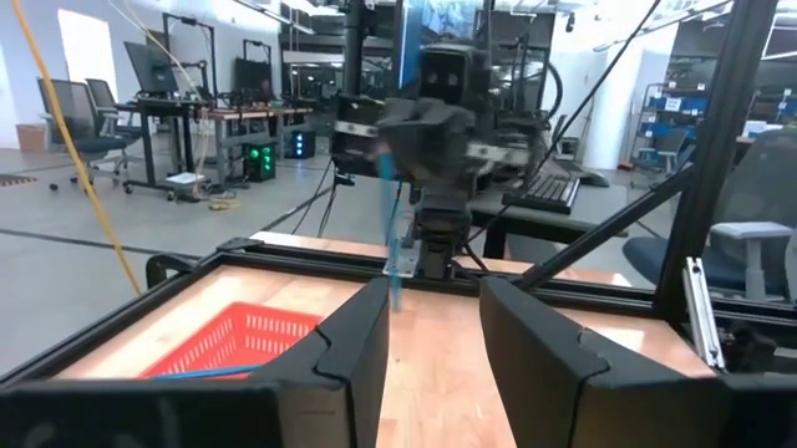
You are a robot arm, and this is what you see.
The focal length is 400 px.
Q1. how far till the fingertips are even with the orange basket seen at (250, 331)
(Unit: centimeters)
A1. 29.1 cm.

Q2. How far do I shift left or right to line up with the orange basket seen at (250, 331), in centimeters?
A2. Left 18.2 cm.

